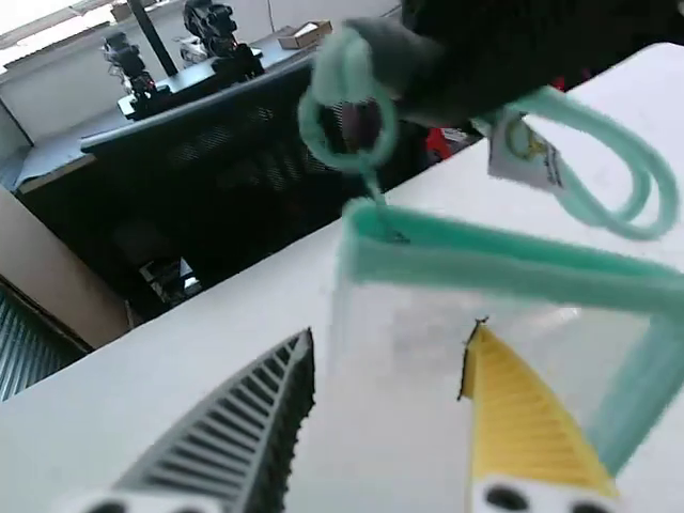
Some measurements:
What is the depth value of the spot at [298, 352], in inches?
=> roughly 4.7 in
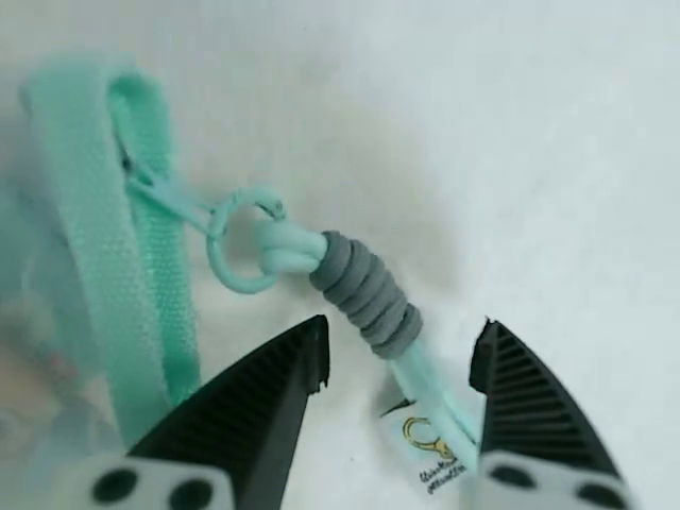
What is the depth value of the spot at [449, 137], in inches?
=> roughly 6.8 in
